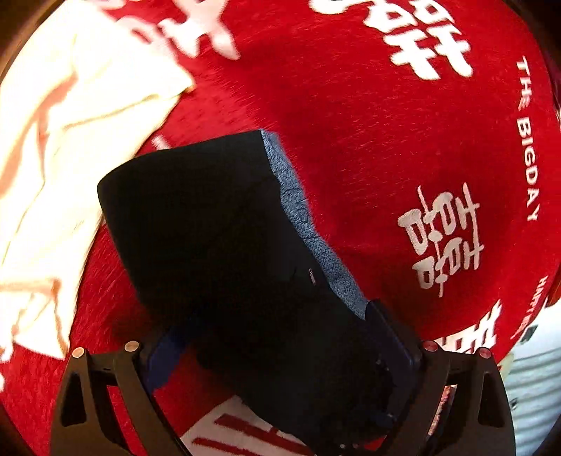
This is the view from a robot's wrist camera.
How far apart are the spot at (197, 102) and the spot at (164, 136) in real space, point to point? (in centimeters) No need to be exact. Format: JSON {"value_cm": 6}
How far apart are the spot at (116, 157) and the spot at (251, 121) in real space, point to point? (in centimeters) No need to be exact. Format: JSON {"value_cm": 17}
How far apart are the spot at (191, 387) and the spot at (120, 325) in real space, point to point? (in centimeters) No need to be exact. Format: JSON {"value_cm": 7}
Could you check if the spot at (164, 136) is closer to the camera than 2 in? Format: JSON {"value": false}
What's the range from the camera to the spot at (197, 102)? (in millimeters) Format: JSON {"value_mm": 182}
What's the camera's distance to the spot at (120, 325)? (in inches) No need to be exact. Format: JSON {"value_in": 4}
